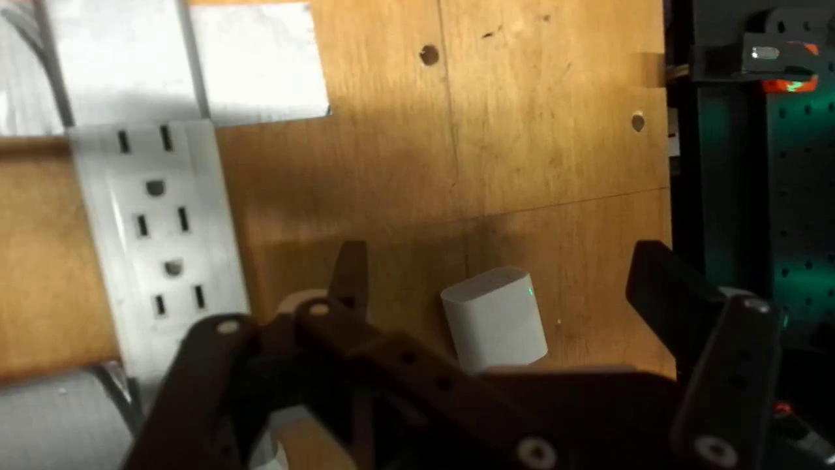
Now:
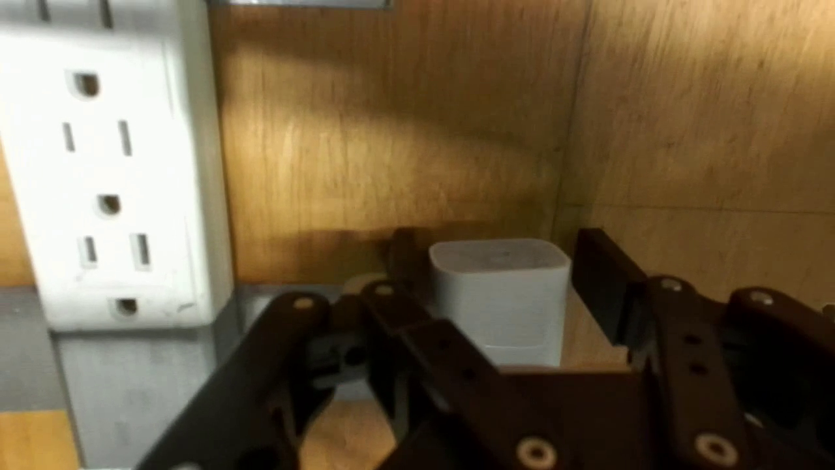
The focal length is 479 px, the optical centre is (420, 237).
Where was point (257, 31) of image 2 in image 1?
[245, 141]
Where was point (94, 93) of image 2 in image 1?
[161, 193]
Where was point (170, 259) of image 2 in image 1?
[220, 301]
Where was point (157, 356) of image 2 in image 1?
hidden
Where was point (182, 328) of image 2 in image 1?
hidden
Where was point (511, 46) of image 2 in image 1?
[410, 126]
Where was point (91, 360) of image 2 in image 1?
hidden
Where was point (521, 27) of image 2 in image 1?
[413, 114]
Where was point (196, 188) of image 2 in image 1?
[235, 245]
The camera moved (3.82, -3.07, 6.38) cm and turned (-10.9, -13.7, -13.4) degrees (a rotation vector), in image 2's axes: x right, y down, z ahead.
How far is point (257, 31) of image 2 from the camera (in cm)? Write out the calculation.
Same point in image 1: (245, 141)
Lens distortion: small
Without the rotation = (245, 141) rotated by (10.9, 13.7, 13.4) degrees = (396, 23)
Shift in x = 396 − 257 = 139 px
Pixels from centre = 396 − 420 = -24 px
Depth = (focal length × move right − pixels from centre × move ahead) ÷ shift = (479 × 3.82 − (-24) × 6.38) ÷ 139 = (1829.78 − (-153.12)) ÷ 139 = 1982.9 ÷ 139 = 14.3 cm
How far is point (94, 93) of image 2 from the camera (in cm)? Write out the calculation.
Same point in image 1: (161, 193)
Lens distortion: small
Without the rotation = (161, 193) rotated by (10.9, 13.7, 13.4) degrees = (312, 63)
Shift in x = 312 − 94 = 218 px
Pixels from centre = 312 − 420 = -108 px
Depth = (focal length × move right − pixels from centre × move ahead) ÷ shift = (479 × 3.82 − (-108) × 6.38) ÷ 218 = (1829.78 − (-689.04)) ÷ 218 = 2518.82 ÷ 218 = 11.6 cm
